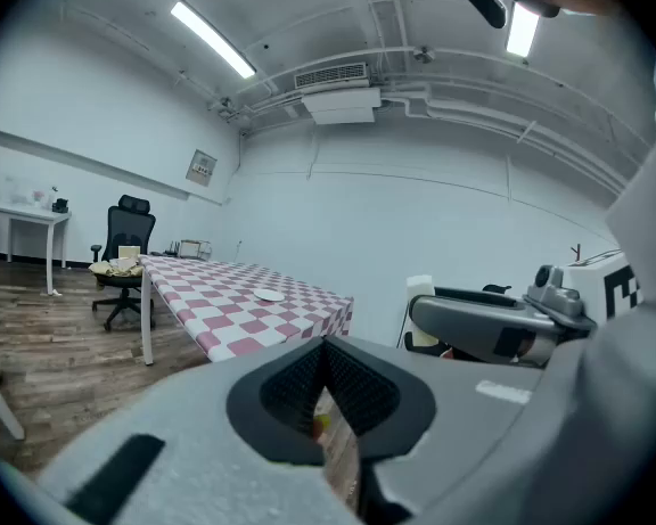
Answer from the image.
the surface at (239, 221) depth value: 277.5 cm
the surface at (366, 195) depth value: 201.8 cm
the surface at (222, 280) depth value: 81.7 cm
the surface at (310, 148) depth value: 236.8 cm
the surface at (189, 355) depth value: 103.7 cm
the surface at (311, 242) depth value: 224.1 cm
